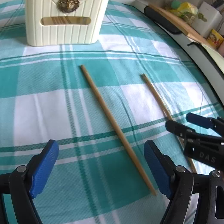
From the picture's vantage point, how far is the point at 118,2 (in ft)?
1.799

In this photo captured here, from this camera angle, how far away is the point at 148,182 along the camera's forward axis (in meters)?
0.154

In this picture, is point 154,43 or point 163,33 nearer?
point 154,43

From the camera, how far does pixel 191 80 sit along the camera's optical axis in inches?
12.91

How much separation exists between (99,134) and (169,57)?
32.5 centimetres

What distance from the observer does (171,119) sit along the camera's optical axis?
0.223 m

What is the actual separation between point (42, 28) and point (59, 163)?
232mm

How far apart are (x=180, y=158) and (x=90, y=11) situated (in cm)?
30.2

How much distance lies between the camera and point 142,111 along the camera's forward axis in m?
0.211

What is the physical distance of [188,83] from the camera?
1.017 ft

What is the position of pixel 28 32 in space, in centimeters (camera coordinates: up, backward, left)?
(15.5, -18.7, 16.0)

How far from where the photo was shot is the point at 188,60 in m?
0.399

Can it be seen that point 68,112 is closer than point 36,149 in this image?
No

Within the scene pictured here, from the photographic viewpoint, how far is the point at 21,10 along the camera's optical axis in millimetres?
295

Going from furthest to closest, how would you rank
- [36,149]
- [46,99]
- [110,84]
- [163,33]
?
[163,33], [110,84], [46,99], [36,149]

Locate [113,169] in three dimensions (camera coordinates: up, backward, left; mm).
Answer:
(-70, -152, -2)

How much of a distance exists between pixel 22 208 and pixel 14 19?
0.479 metres

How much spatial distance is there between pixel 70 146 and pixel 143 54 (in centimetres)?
27.4

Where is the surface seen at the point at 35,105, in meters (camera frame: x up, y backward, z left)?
(0.008, -0.160, 0.104)

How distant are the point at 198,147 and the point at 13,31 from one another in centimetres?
43.6

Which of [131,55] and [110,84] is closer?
[110,84]

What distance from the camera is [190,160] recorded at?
7.49 inches

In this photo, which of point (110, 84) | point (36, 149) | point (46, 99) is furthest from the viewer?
point (110, 84)
